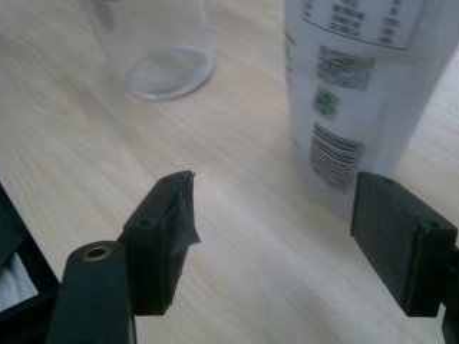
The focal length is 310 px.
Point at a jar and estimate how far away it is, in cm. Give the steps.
Pixel: (155, 43)
Endpoints: (103, 50), (211, 50)
Span in the image = 211 - 103 = 108 px
Real span ≈ 7.4 cm
Distance from the camera = focal length × real span / span in the image = 310 × 7.4 / 108 = 21.2 cm
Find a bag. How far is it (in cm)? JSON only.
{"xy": [365, 86], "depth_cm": 11.7}
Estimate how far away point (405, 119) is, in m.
0.122
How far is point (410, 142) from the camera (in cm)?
19.0
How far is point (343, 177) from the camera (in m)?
0.151
